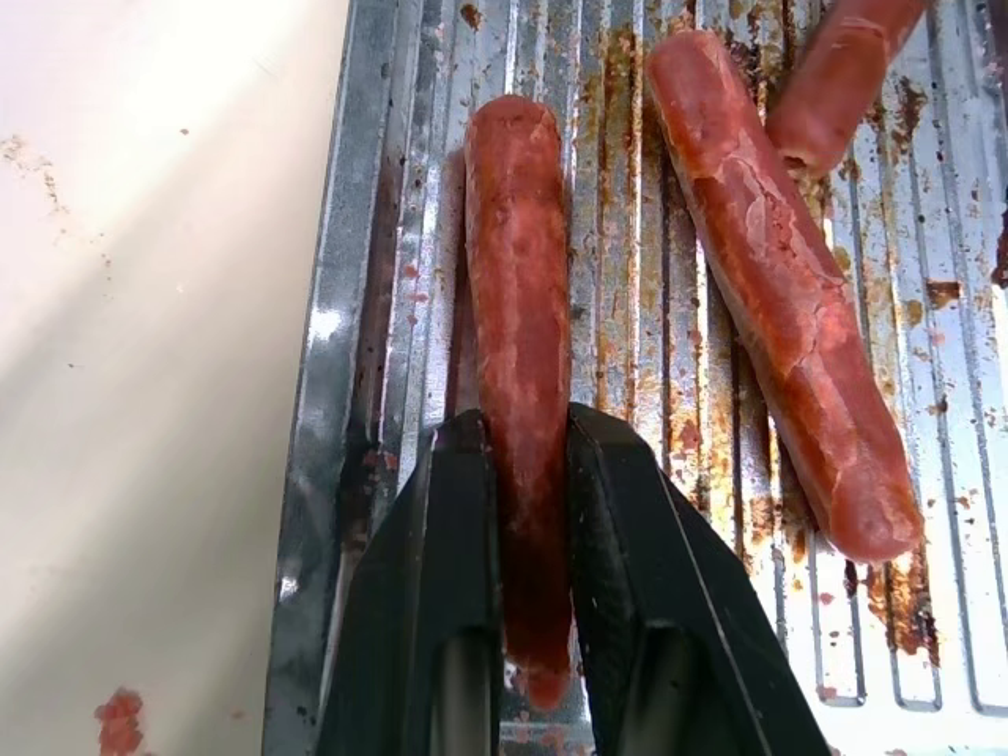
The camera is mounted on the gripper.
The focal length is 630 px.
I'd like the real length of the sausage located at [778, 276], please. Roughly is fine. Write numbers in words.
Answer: Nine centimetres
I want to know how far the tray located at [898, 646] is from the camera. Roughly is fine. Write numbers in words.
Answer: Ten centimetres
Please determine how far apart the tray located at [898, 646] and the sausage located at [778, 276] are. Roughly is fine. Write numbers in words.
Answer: Six centimetres
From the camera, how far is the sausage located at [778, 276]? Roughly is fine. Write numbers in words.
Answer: Ten centimetres
